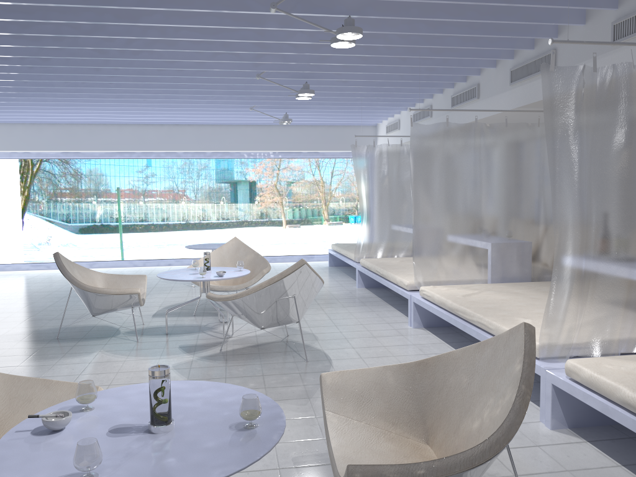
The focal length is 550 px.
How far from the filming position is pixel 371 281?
7.21 m

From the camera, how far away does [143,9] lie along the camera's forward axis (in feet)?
12.9

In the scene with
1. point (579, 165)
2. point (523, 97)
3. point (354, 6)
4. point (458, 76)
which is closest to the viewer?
point (579, 165)

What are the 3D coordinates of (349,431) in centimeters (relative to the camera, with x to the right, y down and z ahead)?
(12, 75, 212)

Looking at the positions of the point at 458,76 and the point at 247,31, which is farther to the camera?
the point at 458,76

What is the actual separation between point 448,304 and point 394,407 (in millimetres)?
2101

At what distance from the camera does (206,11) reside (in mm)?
3685

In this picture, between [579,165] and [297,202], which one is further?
[297,202]

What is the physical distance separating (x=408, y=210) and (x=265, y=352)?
3598 mm

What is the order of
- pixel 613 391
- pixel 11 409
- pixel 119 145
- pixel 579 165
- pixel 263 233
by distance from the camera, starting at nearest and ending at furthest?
pixel 11 409, pixel 613 391, pixel 579 165, pixel 119 145, pixel 263 233

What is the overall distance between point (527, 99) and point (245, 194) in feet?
24.2

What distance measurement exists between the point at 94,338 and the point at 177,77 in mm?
2922

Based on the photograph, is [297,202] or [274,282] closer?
[274,282]

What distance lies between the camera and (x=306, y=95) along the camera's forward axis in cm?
568

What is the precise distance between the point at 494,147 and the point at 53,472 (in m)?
4.53

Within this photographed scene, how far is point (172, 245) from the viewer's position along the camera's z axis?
11309 millimetres

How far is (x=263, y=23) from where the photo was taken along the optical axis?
13.3 feet

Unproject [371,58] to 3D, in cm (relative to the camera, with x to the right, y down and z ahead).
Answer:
(51, -172, 526)

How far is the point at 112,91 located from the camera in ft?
21.6

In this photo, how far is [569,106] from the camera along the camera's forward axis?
2764 mm

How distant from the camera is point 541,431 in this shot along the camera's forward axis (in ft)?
9.26

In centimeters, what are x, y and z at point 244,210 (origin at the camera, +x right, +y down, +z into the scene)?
(-153, -58, 1149)

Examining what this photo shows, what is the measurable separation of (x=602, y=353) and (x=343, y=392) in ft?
4.89
